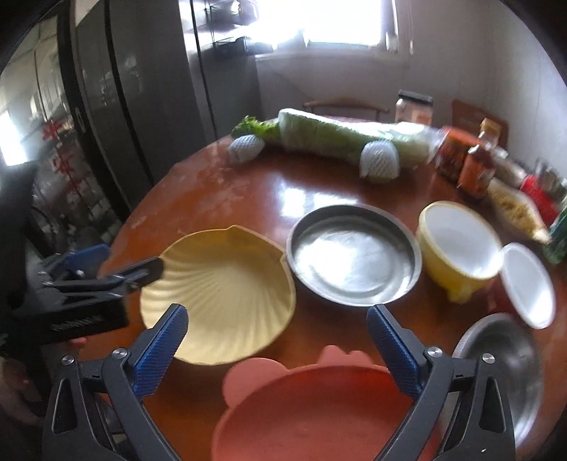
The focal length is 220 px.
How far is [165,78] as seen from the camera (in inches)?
24.05

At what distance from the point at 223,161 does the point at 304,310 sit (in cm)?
35.9

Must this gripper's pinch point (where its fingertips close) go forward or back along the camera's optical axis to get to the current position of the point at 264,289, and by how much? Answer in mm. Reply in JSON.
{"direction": "forward", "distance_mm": 72}

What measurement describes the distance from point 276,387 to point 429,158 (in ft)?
1.31

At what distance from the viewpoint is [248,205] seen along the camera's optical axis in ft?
1.00

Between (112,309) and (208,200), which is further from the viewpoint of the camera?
(208,200)

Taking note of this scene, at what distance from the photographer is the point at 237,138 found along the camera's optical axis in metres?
0.41

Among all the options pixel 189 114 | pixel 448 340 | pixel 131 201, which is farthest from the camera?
pixel 131 201

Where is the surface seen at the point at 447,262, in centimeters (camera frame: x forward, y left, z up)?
(15.2, -14.9, -1.8)

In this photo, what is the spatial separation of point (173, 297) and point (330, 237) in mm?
184

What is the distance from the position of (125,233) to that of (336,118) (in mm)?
670

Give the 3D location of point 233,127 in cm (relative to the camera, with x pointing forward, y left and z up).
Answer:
(97.6, 23.6, 57.9)

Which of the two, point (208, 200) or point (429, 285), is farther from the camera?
point (208, 200)

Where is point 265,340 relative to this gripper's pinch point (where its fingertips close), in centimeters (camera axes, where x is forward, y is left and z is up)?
(2.4, 1.2, -3.7)

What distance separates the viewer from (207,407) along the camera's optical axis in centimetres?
13.1

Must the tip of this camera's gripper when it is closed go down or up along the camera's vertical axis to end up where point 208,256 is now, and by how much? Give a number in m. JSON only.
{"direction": "up", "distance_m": 0.021}

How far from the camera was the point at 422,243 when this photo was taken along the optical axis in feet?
0.61

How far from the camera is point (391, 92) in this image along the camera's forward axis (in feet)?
3.07

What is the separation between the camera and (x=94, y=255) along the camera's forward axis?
173 millimetres

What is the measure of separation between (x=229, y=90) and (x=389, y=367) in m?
1.14

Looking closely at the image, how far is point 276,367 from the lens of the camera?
5.14 inches

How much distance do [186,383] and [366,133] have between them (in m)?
0.41

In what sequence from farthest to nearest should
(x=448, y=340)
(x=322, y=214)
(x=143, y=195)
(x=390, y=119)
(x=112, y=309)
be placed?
(x=143, y=195)
(x=390, y=119)
(x=322, y=214)
(x=448, y=340)
(x=112, y=309)

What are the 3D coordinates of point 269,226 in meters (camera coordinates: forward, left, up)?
(0.271, 0.014, 0.020)

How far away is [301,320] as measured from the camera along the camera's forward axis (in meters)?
0.18

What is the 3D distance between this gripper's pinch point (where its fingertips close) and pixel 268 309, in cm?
5.9

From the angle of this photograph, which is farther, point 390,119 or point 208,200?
point 390,119
